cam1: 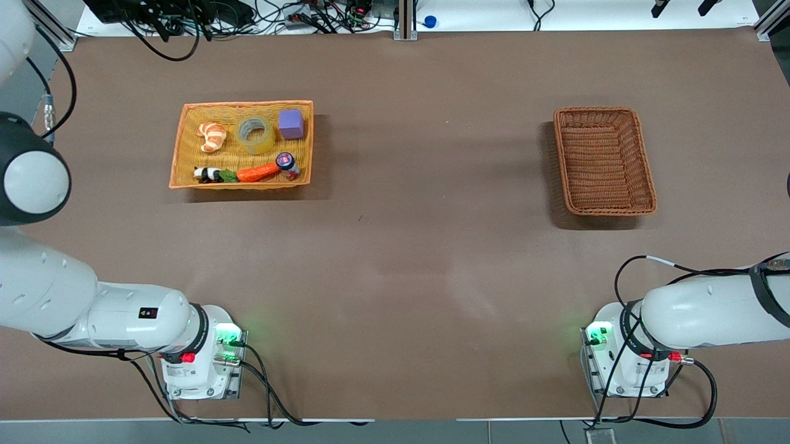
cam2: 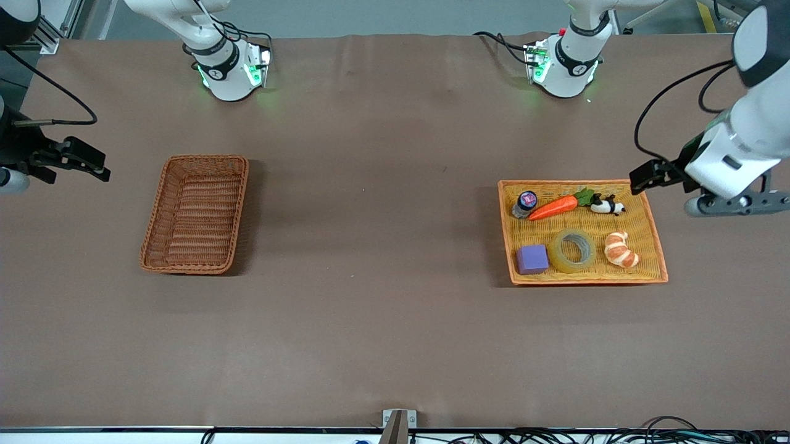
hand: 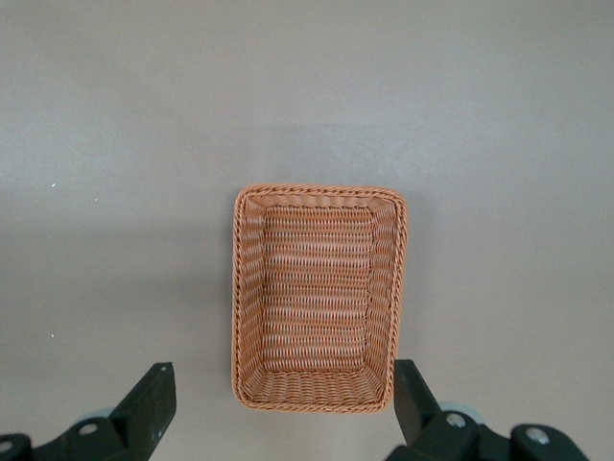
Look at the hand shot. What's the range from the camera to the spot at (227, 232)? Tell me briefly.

About 58.3 centimeters.

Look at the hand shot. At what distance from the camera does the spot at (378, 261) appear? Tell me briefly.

About 57.0 centimeters from the camera.

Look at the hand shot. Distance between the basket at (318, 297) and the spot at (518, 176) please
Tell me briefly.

Approximately 36.0 centimeters.

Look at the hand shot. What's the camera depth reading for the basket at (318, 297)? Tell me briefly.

About 59.2 centimeters.

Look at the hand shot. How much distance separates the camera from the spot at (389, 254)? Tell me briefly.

54.3 centimeters, roughly.

